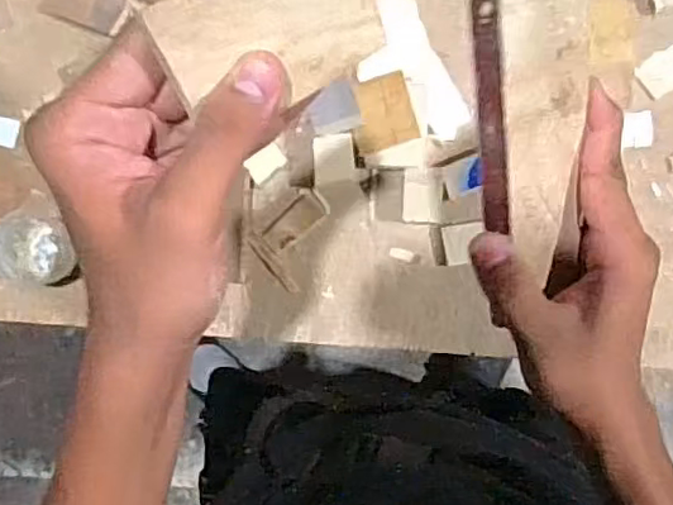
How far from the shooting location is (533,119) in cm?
31.2

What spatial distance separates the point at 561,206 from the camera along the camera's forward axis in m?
0.347

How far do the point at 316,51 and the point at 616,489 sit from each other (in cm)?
25.6

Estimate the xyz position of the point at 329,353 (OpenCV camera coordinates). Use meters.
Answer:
(-0.010, 0.207, 1.482)

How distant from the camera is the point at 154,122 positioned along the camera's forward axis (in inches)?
11.02

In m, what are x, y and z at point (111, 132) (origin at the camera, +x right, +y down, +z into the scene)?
(-0.075, -0.039, 0.260)

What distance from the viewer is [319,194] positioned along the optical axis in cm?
73.8

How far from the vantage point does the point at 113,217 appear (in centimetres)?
26.1

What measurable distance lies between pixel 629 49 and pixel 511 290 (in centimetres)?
48.9

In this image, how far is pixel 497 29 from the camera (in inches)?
11.11

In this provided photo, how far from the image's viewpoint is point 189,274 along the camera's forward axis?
0.844ft

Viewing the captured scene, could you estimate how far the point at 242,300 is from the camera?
737mm

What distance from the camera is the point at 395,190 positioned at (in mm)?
735

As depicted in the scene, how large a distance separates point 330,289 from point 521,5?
0.474 metres

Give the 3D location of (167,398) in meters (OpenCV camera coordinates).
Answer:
(-0.069, 0.061, 0.307)

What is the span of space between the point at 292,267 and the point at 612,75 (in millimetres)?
359

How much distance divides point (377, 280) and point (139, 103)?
1.582ft
